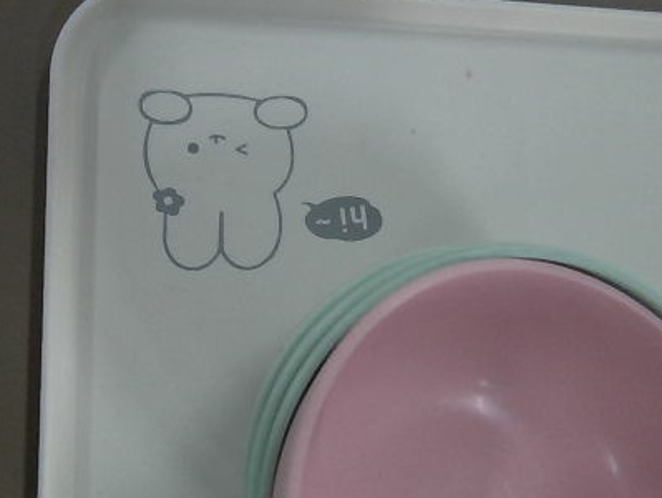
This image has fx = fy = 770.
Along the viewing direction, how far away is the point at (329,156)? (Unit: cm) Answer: 27.8 cm
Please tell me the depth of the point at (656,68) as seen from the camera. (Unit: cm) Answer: 30.8 cm
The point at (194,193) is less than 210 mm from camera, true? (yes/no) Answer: no
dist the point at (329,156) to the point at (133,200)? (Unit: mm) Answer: 71 mm
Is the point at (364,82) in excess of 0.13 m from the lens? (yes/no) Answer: yes
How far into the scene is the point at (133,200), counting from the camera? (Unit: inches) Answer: 10.3 in
